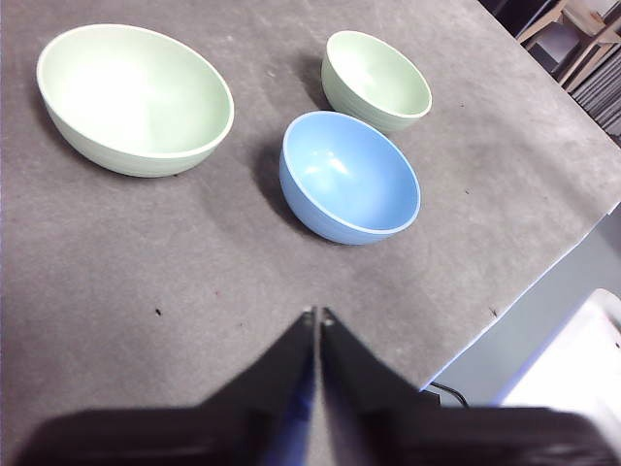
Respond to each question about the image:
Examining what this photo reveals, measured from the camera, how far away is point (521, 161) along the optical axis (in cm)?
65.5

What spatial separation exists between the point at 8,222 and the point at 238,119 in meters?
0.222

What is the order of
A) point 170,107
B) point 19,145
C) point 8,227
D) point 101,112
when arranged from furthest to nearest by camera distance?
1. point 170,107
2. point 101,112
3. point 19,145
4. point 8,227

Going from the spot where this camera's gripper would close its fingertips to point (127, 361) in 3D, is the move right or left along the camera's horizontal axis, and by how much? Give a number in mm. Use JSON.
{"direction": "left", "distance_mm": 118}

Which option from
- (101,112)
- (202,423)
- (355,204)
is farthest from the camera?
(355,204)

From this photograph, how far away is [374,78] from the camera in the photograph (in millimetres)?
576

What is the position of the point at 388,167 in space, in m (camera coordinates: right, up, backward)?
(0.071, 0.066, -0.441)

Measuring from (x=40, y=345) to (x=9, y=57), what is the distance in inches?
9.91

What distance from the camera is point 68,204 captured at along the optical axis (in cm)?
31.5

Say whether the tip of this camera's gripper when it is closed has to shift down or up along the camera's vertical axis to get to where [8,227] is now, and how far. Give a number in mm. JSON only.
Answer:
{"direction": "up", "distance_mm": 31}

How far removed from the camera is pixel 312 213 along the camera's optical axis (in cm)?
35.6

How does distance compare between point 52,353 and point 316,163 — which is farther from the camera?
point 316,163

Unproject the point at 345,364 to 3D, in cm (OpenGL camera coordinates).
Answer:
(0.6, -2.8, -9.4)

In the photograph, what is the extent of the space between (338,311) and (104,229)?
0.622 feet

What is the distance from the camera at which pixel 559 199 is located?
2.109 feet

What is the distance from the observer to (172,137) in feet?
1.246

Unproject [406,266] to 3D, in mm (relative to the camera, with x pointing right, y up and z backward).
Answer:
(87, -32, -432)

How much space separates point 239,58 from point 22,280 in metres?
0.328

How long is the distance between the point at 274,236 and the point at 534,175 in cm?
45.4

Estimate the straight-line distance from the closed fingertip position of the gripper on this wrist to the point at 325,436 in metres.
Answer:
0.206

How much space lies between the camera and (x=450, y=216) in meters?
0.507

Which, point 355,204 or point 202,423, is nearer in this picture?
point 202,423

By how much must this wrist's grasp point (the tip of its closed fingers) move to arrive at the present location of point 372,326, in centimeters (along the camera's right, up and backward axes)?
(4.6, -5.2, -24.1)

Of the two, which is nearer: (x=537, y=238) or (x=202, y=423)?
(x=202, y=423)

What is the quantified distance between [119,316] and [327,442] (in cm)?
16.3

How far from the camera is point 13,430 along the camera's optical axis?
233mm

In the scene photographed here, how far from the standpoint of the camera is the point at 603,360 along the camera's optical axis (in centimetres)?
48.5
